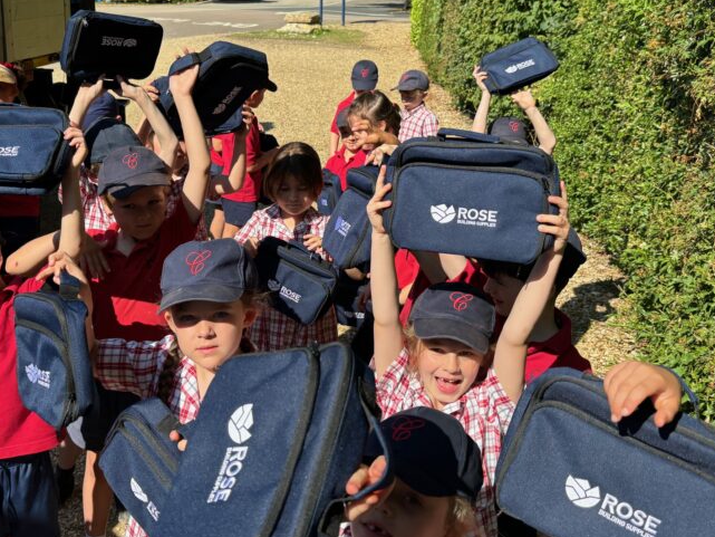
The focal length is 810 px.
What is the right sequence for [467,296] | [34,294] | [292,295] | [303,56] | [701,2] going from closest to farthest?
[34,294] < [467,296] < [292,295] < [701,2] < [303,56]

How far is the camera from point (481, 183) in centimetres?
243

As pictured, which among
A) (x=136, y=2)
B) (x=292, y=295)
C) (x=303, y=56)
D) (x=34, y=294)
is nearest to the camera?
(x=34, y=294)

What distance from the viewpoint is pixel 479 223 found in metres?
2.42

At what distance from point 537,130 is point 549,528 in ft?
8.93

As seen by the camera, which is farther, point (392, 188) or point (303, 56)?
point (303, 56)

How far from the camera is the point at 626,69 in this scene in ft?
20.5

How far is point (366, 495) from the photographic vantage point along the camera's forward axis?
1.63 meters

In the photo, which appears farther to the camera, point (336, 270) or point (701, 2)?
point (701, 2)

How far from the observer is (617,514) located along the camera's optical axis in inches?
69.7

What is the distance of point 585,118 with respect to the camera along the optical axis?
24.1 feet

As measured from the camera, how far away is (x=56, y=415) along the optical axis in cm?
221

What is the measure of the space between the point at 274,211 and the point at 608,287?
382 centimetres

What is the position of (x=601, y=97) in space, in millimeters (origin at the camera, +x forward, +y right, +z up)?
(6879, 2007, 1415)

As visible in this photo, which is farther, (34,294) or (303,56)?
(303,56)

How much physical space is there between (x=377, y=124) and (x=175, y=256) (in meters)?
2.48

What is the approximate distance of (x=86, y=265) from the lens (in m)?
3.08

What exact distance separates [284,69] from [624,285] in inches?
502

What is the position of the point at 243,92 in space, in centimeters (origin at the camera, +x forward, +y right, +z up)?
(371, -53, 82)

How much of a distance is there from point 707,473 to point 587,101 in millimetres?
6100

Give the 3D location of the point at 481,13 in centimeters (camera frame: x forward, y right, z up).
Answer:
(1201, 181, 374)

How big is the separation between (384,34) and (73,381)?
80.2 feet

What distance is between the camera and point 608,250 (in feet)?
23.9
